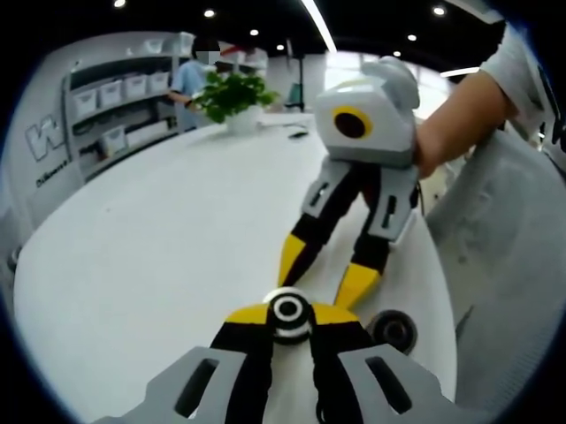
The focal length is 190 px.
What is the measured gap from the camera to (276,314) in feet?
0.381

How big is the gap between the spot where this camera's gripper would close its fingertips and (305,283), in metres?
0.047

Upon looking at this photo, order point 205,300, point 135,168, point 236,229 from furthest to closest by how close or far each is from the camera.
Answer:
1. point 135,168
2. point 236,229
3. point 205,300

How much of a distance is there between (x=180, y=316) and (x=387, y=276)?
195 mm

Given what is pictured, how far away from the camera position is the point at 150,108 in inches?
69.58

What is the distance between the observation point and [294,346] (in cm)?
11.2

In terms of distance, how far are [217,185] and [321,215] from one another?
24.2 centimetres

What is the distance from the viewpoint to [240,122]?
0.713 meters

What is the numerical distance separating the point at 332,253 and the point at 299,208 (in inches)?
3.55

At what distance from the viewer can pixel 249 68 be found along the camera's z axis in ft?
9.903

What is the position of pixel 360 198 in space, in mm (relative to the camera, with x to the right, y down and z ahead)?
(116, -28, 279)

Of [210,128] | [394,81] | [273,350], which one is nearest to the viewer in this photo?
[394,81]

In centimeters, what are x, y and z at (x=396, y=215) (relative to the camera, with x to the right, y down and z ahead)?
(7.7, 0.0, 11.5)

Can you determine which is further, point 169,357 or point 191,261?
point 191,261

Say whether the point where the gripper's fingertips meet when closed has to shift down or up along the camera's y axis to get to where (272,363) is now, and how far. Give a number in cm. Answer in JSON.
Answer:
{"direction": "down", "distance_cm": 4.4}

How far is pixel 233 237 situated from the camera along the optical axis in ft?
0.697

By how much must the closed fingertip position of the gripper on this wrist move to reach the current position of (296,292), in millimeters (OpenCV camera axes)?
(4, -1, 18)

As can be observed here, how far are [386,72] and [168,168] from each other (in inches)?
21.47

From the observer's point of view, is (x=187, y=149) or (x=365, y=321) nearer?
(x=365, y=321)

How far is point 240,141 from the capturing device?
63.1 cm

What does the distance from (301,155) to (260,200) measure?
0.230 meters

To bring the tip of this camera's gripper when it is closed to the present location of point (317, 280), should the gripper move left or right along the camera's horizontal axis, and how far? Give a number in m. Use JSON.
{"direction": "right", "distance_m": 0.024}

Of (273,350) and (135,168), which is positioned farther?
(135,168)

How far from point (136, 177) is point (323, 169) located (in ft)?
1.809

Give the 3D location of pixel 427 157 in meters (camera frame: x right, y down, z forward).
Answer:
(0.146, -0.061, 0.147)

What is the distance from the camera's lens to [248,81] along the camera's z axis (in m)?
0.622

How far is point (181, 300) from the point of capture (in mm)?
140
